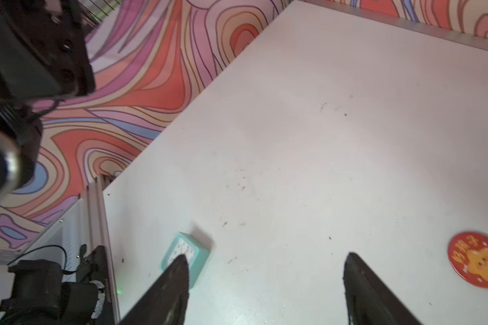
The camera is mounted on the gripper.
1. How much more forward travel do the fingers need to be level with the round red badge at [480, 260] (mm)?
92 millimeters more.
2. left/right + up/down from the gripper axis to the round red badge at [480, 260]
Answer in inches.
It's 9.0 inches right and 5.0 inches down.
